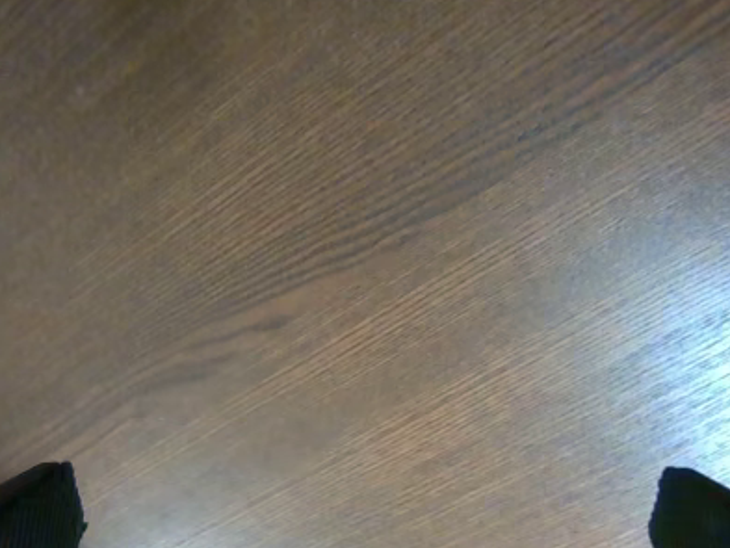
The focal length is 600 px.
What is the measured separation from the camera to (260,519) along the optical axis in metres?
0.327

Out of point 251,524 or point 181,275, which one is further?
point 251,524

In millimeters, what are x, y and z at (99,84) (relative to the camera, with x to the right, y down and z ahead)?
(-122, -87, 274)

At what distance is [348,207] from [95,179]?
12.3cm

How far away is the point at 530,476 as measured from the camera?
29.9cm

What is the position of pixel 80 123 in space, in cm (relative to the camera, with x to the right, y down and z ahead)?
(-13.3, -7.0, 28.0)

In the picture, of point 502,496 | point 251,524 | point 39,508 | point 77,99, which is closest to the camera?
point 39,508

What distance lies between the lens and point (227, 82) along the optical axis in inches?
10.47

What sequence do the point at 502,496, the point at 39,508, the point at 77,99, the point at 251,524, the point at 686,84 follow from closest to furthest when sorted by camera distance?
the point at 39,508, the point at 686,84, the point at 77,99, the point at 502,496, the point at 251,524

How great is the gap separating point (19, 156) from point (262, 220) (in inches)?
4.87

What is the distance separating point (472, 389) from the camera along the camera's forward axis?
290mm

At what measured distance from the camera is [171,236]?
28.9cm

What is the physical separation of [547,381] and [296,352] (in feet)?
0.396

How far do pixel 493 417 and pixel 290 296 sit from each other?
0.114 metres

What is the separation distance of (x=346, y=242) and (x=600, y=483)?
17.1 cm

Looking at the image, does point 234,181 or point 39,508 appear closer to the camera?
point 39,508

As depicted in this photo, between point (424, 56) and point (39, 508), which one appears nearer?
point (39, 508)

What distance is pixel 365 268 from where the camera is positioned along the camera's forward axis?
281mm

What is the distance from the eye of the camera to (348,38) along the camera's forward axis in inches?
10.01

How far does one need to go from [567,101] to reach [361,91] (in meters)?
0.086

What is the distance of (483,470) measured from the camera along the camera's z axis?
30.1 cm

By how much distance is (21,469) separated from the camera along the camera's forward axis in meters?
0.340

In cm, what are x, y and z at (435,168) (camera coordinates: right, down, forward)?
(3.1, -4.6, 26.4)
